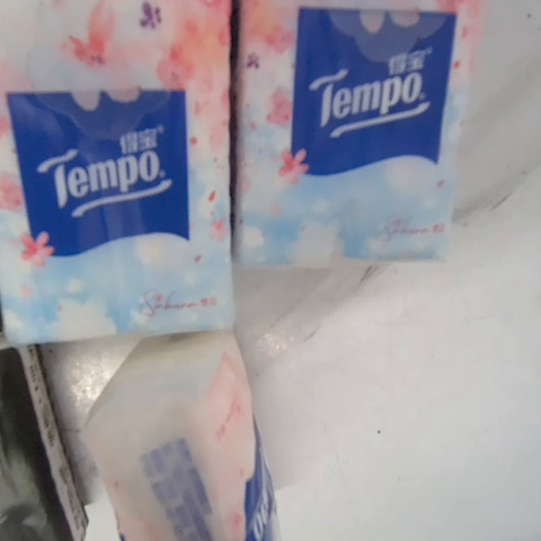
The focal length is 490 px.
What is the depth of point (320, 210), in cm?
10.6
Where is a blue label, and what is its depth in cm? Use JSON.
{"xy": [105, 156], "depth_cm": 9.5}
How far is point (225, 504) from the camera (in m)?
0.091
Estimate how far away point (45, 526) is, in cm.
12.4
